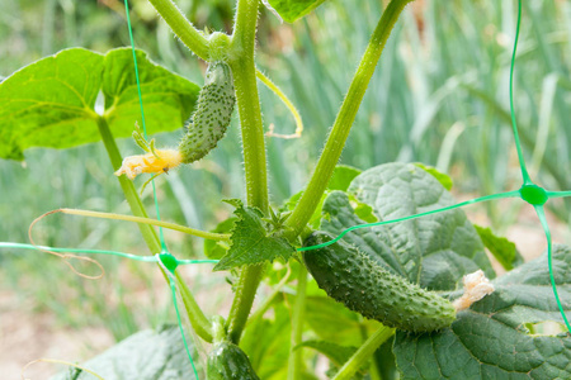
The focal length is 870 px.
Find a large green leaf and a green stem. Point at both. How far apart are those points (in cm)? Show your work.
Large green leaf: pixel (410, 238), depth ≈ 48.3 cm
Green stem: pixel (150, 233), depth ≈ 47.8 cm
Offset across the image ≈ 14.3 cm
Depth offset = 48.3 - 47.8 = 0.5 cm
Straight-line distance = sqrt(offset across the image^2 + depth offset^2) = sqrt(14.3^2 + 0.5^2) = 14.3 cm
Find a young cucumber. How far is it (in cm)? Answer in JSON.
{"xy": [374, 288], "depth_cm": 41.2}
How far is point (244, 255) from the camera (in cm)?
39.2
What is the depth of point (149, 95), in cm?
54.1
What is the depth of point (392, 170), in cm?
51.8
